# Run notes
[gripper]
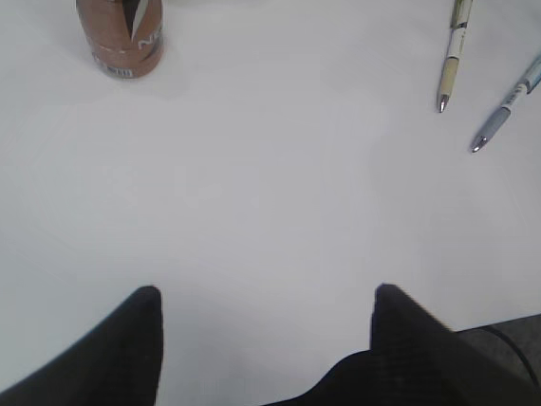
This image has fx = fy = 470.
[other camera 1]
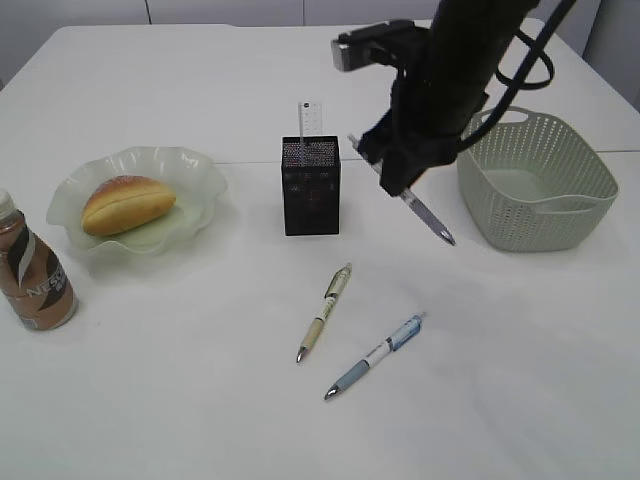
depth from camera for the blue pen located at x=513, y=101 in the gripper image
The distance from the camera to the blue pen located at x=513, y=101 in the gripper image comes out to 18.2 in.
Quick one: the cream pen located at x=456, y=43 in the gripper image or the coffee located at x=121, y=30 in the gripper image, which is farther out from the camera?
As for the coffee located at x=121, y=30 in the gripper image and the cream pen located at x=456, y=43 in the gripper image, the farther away is the cream pen.
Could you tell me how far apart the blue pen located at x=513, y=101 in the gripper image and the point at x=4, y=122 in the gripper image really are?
The vector from the blue pen located at x=513, y=101 in the gripper image to the point at x=4, y=122 in the gripper image has a length of 17.9 in.
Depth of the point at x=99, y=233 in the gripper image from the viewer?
From where the picture was taken, the point at x=99, y=233 in the gripper image is about 14.0 in away.
